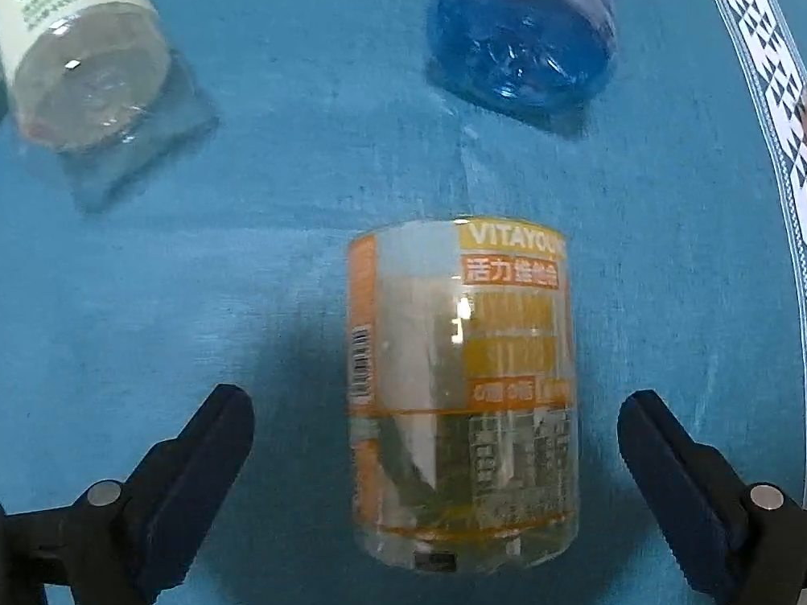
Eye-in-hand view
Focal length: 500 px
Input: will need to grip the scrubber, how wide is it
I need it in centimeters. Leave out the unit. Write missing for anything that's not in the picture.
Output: missing
